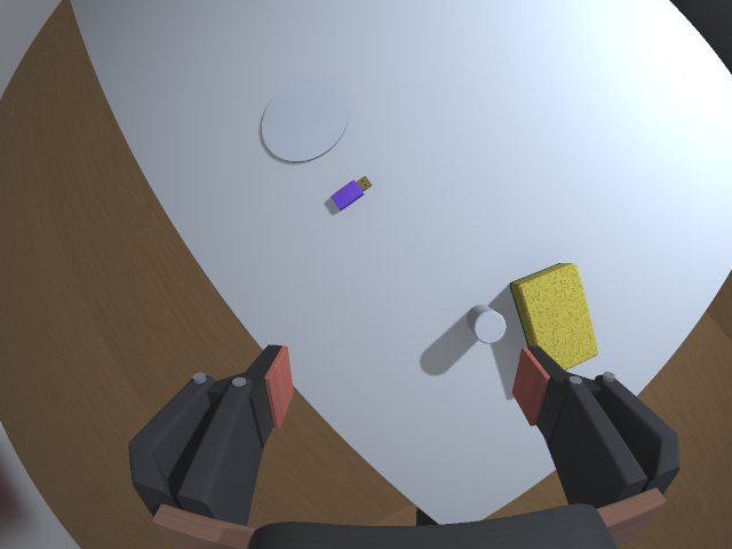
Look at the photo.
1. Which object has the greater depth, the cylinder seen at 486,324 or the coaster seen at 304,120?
That's the coaster.
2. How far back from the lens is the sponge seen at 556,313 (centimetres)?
It's 27.3 cm away.
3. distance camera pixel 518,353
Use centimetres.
Depth: 31.6 cm.
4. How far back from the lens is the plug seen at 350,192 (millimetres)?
I'd say 329 mm.
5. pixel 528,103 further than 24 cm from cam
yes
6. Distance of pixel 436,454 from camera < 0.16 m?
no
